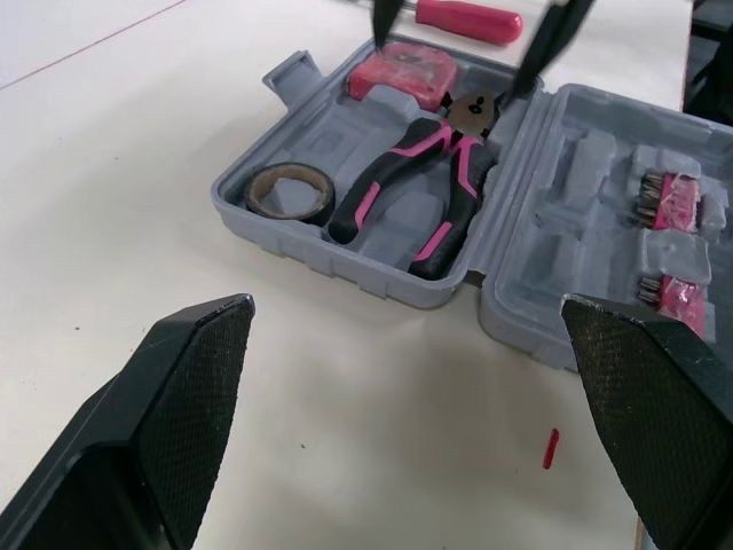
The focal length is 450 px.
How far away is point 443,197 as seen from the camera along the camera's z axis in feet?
0.761

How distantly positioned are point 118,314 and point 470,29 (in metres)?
0.336

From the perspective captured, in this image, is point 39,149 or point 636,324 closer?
point 636,324

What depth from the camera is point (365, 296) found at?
7.69 inches

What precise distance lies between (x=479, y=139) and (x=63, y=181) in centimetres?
22.2

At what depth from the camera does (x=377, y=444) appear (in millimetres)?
157

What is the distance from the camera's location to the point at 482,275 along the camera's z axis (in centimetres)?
19.1

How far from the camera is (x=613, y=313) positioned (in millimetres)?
82

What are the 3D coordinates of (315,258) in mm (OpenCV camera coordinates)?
(-23, -5, 195)

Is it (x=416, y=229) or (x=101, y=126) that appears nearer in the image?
(x=416, y=229)

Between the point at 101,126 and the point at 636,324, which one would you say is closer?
the point at 636,324

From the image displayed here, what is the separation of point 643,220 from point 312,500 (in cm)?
20.2

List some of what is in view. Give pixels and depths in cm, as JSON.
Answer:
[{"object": "black-and-pink pliers", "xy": [462, 204], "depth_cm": 21.4}, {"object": "dark tape roll", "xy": [288, 191], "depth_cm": 22.1}]

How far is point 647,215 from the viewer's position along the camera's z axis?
225 mm

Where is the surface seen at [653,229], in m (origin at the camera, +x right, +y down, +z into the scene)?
(0.137, -0.019, 0.215)

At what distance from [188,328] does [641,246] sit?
0.208 metres

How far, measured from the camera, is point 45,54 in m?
0.306

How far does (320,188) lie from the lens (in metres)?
0.223
